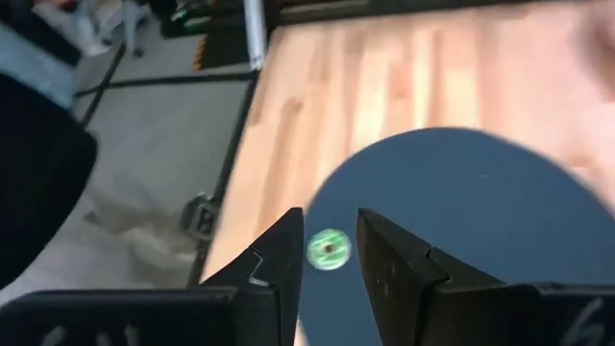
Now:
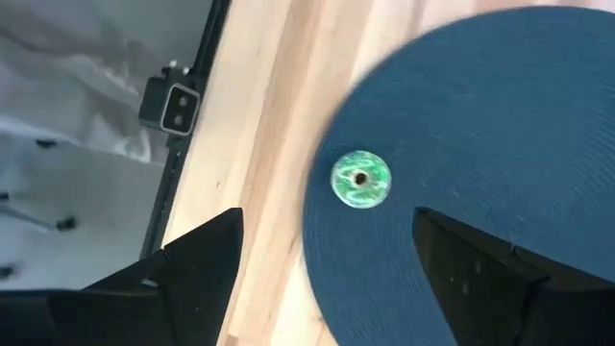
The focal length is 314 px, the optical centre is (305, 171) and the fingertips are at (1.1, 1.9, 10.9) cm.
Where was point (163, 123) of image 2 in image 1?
[194, 229]
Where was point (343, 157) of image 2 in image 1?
[314, 235]
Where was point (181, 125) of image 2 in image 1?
[205, 231]
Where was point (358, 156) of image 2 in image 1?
[324, 232]
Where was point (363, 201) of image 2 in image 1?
[331, 262]
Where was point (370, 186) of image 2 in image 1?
[335, 251]
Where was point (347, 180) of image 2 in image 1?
[316, 250]
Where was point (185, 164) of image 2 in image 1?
[207, 261]
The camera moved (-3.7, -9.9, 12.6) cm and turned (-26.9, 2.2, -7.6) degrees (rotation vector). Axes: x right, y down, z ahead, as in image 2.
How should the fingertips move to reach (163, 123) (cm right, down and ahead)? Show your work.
Match in image 1: (194, 229)
Lens distortion: small
Corrected for the turn = (194, 229) rotated by (26.9, -2.2, 7.6) degrees = (179, 61)
Shift in y = 61 − 123 = -62 px
Pixels from centre = 61 − 171 = -110 px
Depth = (focal length × move down − pixels from centre × move ahead) ÷ shift = (314 × (-9.9) − (-110) × 12.6) ÷ (-62) = (-3108.6 − (-1386)) ÷ (-62) = -1722.6 ÷ (-62) = 27.8 cm
Right of the camera = (x − centre x) × depth ÷ focal length = (163 − 305) × 27.8 ÷ 314 = -12.6 cm
Down from the camera = (y − centre y) × depth ÷ focal length = (123 − 171) × 27.8 ÷ 314 = -4.2 cm
Offset = (right, down, depth) − fingertips = (-12.6, -4.2, 27.8) − (1.1, 1.9, 10.9) = (-13.7, -6.1, 16.9) cm
Would the fingertips close on that exact spot? no
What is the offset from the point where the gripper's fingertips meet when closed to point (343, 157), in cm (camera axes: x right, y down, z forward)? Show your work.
Match in image 1: (314, 235)
Lens distortion: small
Corrected for the turn = (314, 235) rotated by (26.9, -2.2, 7.6) degrees = (303, 85)
Shift in y = 85 − 157 = -72 px
Pixels from centre = 85 − 171 = -86 px
Depth = (focal length × move down − pixels from centre × move ahead) ÷ shift = (314 × (-9.9) − (-86) × 12.6) ÷ (-72) = (-3108.6 − (-1083.6)) ÷ (-72) = -2025 ÷ (-72) = 28.1 cm
Right of the camera = (x − centre x) × depth ÷ focal length = (343 − 305) × 28.1 ÷ 314 = 3.4 cm
Down from the camera = (y − centre y) × depth ÷ focal length = (157 − 171) × 28.1 ÷ 314 = -1.3 cm
Offset = (right, down, depth) − fingertips = (3.4, -1.3, 28.1) − (1.1, 1.9, 10.9) = (2.3, -3.2, 17.2) cm
Would the fingertips close on that exact spot? no
